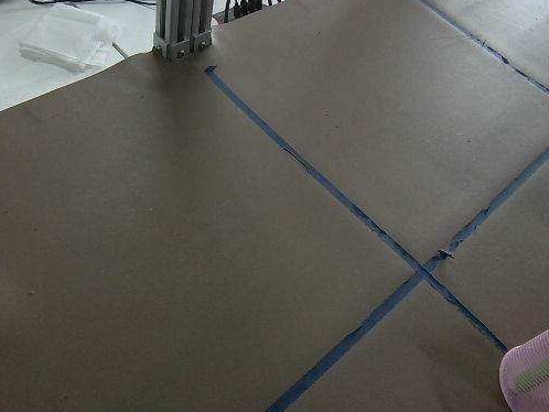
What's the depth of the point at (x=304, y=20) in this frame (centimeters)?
It's about 72.1 centimeters away.
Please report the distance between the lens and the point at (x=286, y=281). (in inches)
Somewhere near 18.8 inches.
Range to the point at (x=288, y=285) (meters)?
Depth: 0.476 meters.
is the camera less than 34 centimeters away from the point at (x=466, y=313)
nope
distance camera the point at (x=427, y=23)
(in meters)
Somewhere near 0.778 meters.
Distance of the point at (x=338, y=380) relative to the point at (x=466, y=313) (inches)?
Around 6.0 inches, point to point.
